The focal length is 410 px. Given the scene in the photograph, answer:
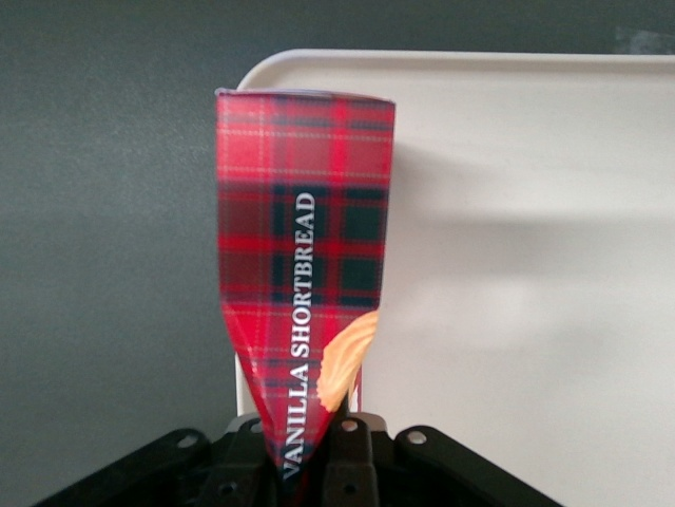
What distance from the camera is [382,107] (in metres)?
0.093

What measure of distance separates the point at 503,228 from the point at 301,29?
0.445 ft

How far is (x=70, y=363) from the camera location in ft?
0.702

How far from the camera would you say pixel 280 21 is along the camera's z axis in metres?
0.188

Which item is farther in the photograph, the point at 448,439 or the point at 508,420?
the point at 508,420

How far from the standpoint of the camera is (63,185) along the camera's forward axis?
19.9cm

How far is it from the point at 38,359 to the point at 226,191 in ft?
0.625

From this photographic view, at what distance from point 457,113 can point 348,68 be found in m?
0.055

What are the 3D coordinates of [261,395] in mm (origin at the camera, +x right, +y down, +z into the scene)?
(-20, 34, 102)

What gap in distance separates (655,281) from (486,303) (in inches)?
3.44

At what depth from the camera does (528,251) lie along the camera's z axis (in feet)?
0.672

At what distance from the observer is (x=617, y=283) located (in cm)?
20.8

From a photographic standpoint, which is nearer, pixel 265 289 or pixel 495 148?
pixel 265 289

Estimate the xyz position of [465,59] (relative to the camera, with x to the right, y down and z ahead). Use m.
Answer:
(0.057, -0.090, 0.184)

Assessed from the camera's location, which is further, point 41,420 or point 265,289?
point 41,420

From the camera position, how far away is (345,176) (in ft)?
0.311

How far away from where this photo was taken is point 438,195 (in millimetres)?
200

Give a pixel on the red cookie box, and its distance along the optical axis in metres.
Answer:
[306, 264], 0.098 metres
